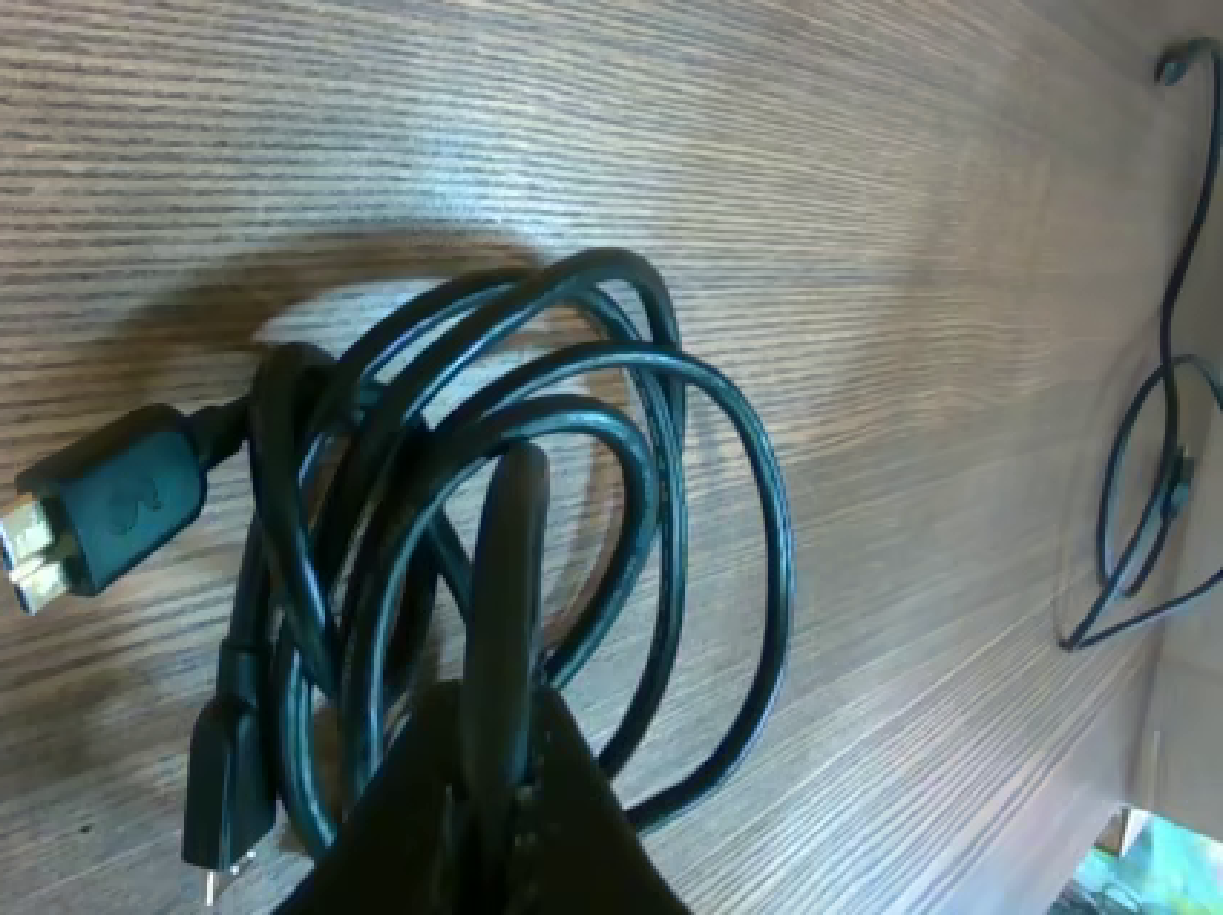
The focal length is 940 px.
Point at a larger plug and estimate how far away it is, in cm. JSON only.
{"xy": [110, 513], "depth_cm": 11.0}
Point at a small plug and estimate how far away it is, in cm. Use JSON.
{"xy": [225, 815], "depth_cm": 12.5}
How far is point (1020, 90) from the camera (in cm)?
33.5
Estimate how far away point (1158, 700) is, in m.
0.75
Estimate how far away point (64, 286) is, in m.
0.12
